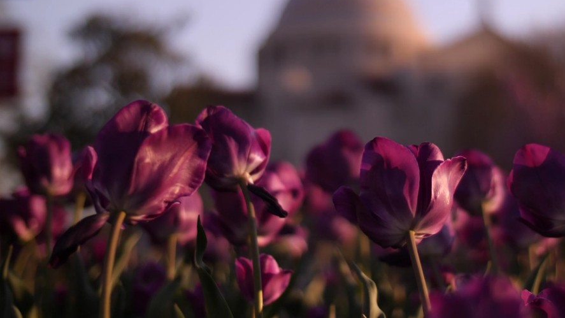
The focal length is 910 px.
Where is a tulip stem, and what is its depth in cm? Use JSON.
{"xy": [489, 240], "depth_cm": 76.4}
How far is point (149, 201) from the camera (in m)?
0.74
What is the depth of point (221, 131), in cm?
74.3
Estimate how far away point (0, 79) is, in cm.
107.8
